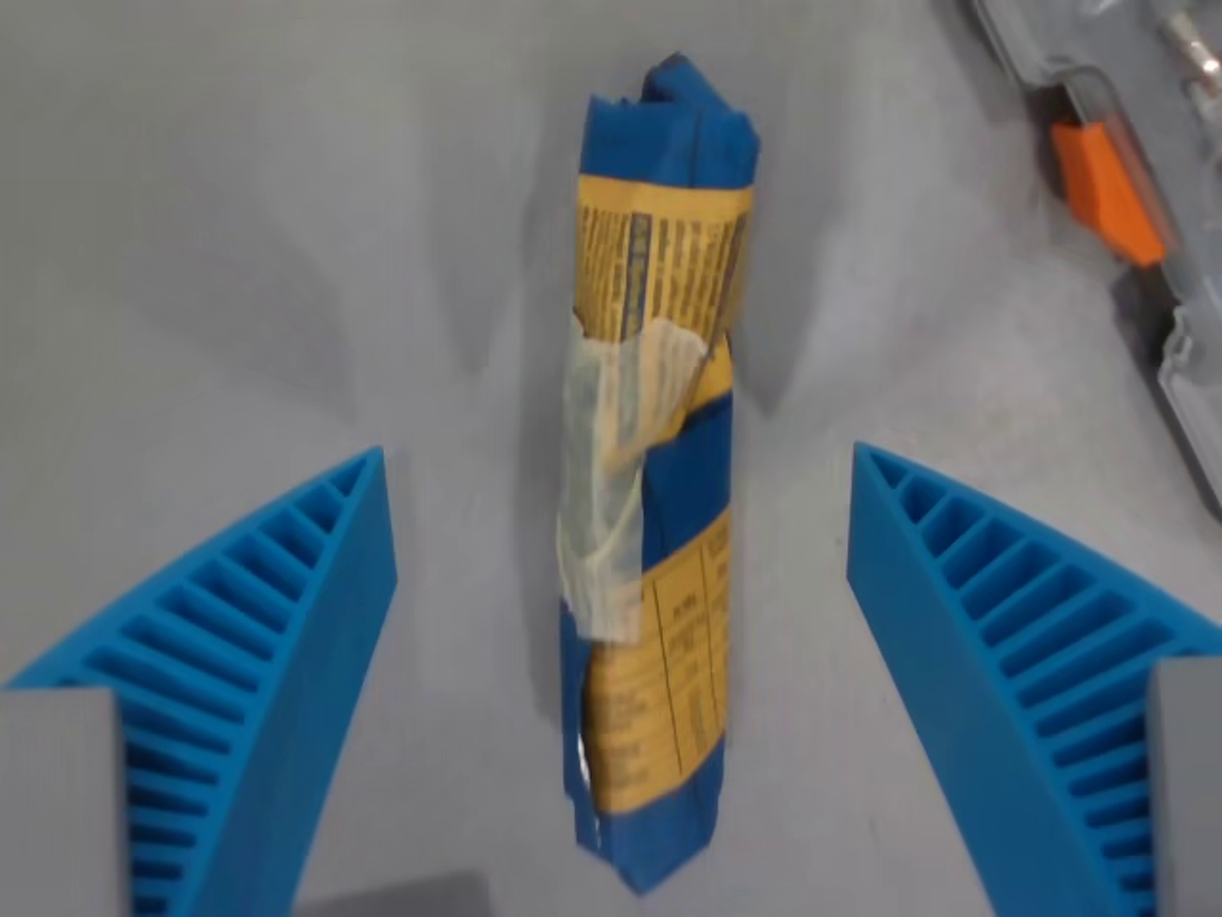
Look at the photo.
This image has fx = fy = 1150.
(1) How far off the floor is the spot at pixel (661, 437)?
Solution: Its height is 2.8 centimeters.
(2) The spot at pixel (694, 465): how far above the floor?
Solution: Its height is 2.2 centimeters.
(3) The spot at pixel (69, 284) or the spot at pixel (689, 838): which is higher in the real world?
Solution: The spot at pixel (689, 838) is higher.
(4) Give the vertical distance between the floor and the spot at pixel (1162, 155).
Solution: It's 2.2 centimeters up.
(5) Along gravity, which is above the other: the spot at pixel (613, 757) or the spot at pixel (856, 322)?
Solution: It's the spot at pixel (613, 757).
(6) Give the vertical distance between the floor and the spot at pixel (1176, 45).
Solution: It's 2.0 centimeters up.
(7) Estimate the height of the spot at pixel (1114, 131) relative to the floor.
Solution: Its height is 1.9 centimeters.
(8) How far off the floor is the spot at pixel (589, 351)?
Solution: Its height is 3.3 centimeters.
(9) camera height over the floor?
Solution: The camera is at 21.4 centimeters.
